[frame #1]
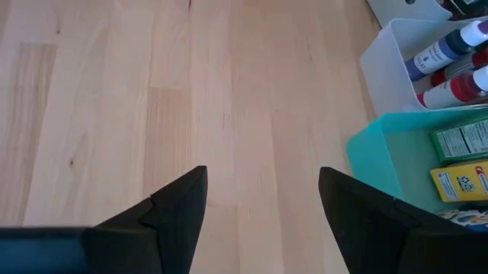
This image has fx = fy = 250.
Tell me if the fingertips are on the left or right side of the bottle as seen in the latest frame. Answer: left
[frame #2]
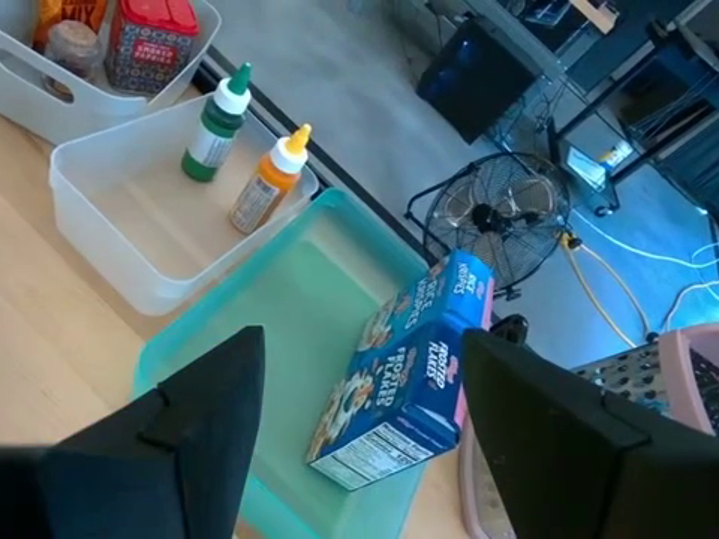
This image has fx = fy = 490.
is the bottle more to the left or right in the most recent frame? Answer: left
